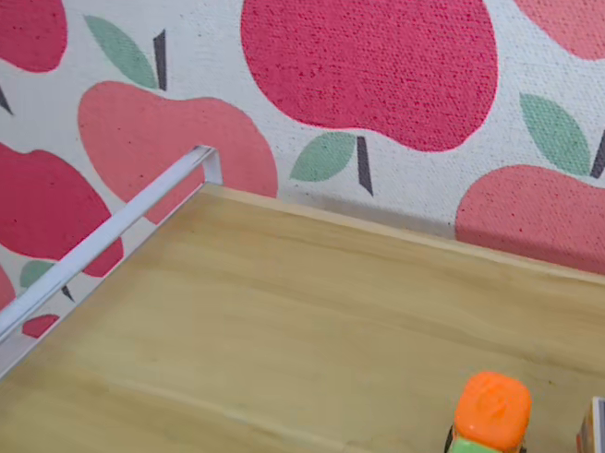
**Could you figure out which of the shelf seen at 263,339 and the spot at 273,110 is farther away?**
the spot at 273,110

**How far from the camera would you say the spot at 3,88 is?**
603 mm

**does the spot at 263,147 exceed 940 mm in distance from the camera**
no

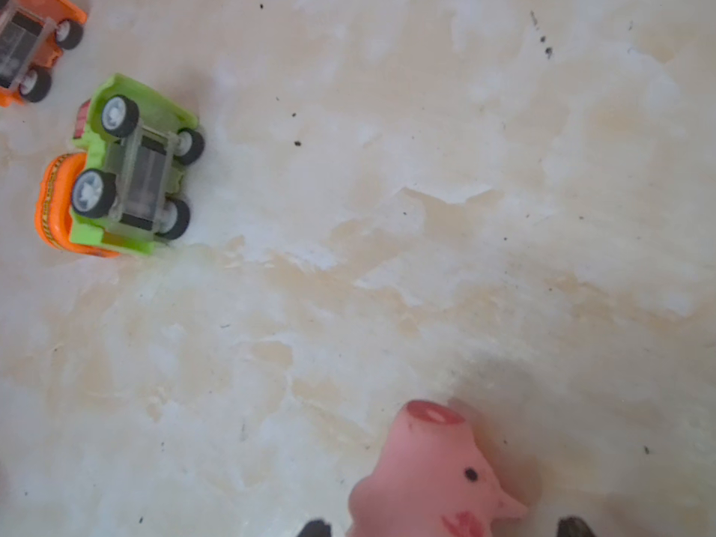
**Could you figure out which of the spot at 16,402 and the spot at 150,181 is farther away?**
the spot at 16,402

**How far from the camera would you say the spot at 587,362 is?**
111 mm

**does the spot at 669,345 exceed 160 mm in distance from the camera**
no

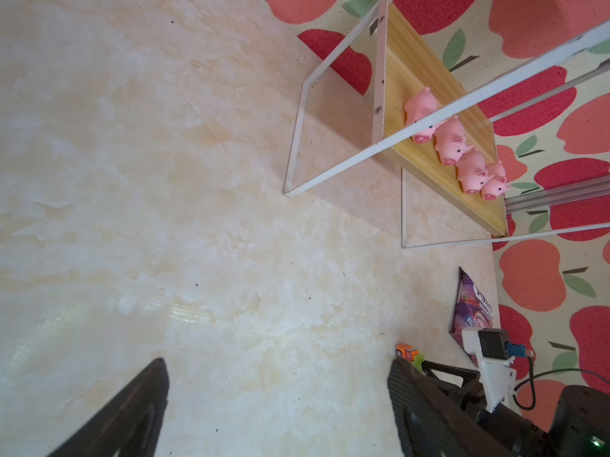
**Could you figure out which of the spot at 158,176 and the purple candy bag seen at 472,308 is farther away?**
the purple candy bag seen at 472,308

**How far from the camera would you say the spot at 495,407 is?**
356 mm

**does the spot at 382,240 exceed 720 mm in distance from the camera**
no

